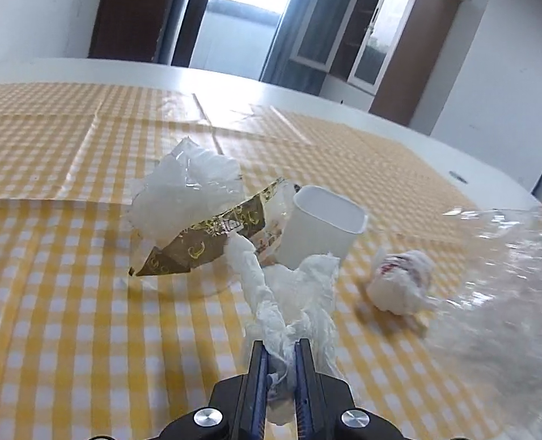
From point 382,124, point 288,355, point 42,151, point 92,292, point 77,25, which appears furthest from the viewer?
point 77,25

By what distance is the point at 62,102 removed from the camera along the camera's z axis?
50.6 cm

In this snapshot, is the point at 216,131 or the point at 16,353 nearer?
the point at 16,353

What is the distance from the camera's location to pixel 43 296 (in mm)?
190

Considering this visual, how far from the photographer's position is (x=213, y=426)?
0.228ft

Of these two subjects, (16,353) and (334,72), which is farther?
(334,72)

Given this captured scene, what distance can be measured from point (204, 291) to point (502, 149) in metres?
3.208

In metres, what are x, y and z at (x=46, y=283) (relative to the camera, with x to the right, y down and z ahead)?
(-0.154, 0.037, 0.199)

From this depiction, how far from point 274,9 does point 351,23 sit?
0.870m

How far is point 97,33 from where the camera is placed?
6.093 feet

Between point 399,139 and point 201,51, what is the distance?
9.598 ft

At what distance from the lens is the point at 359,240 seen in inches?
15.08

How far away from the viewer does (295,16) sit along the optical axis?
2.988m

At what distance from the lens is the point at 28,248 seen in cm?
21.8

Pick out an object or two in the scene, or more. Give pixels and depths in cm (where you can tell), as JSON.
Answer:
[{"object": "white cup", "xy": [323, 228], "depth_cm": 26.6}, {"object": "white plastic bag", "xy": [184, 188], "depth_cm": 22.0}, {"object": "crumpled white paper tissue", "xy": [303, 290]}, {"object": "gold-brown wrapper", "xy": [207, 239], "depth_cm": 21.9}]

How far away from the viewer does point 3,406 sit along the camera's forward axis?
12.0 cm

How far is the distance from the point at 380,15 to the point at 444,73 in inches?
28.87

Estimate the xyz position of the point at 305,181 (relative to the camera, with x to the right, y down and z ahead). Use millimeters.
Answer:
(47, -54, 476)
